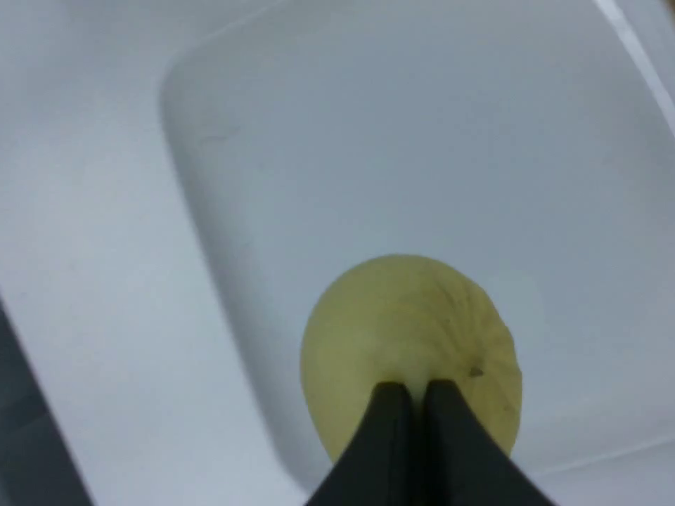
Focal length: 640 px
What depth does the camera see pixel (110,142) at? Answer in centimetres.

It's 36.1 centimetres away.

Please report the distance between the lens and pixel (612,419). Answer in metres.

Around 0.269 metres.

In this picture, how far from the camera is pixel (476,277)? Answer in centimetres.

Estimated at 29.3 centimetres.

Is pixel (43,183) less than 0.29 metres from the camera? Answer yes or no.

no

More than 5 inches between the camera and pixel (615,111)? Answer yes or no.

yes

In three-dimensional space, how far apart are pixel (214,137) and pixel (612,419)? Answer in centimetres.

About 23.7 centimetres apart.

